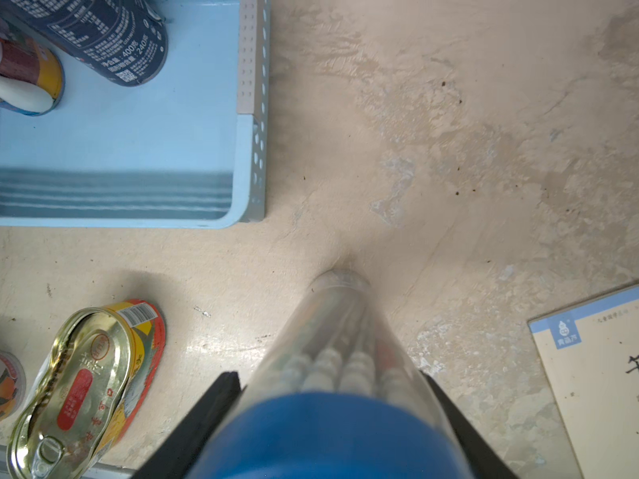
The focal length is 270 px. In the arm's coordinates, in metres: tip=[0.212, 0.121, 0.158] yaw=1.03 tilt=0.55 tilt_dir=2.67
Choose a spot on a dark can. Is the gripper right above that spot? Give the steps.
Dark can: at (111, 34)
Spot straight below the gripper: (335, 313)
Gap right in the picture ≈ -0.173 m
Gap up in the picture ≈ 0.205 m
Picture right, in the arm's axes = (cos(yaw), sin(yaw)) = (cos(1.03), sin(1.03)) = (0.515, 0.857)
Picture up, in the arm's axes = (-sin(yaw), cos(yaw)) = (-0.857, 0.515)
Move = gap right × picture right + gap up × picture up = -0.173 × (0.515, 0.857) + 0.205 × (-0.857, 0.515) = (-0.265, -0.043) m
Target = tip + move = (0.212, 0.121) + (-0.265, -0.043) = (-0.053, 0.078) m
Length of the move = √((-0.265)² + (-0.043)²) = 0.268 m
Lined up (within 0.02 m)? 0.268 ≥ 0.02, so no
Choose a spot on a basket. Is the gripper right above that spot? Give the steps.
Basket: at (148, 155)
Spot straight below the gripper: (335, 313)
Gap right in the picture ≈ -0.179 m
Gap up in the picture ≈ 0.136 m
Picture right, in the arm's axes = (cos(yaw), sin(yaw)) = (cos(1.03), sin(1.03)) = (0.515, 0.857)
Picture up, in the arm's axes = (-sin(yaw), cos(yaw)) = (-0.857, 0.515)
Move = gap right × picture right + gap up × picture up = -0.179 × (0.515, 0.857) + 0.136 × (-0.857, 0.515) = (-0.209, -0.083) m
Target = tip + move = (0.212, 0.121) + (-0.209, -0.083) = (0.003, 0.038) m
Length of the move = √((-0.209)² + (-0.083)²) = 0.225 m
Lined up (within 0.02 m)? 0.225 ≥ 0.02, so no
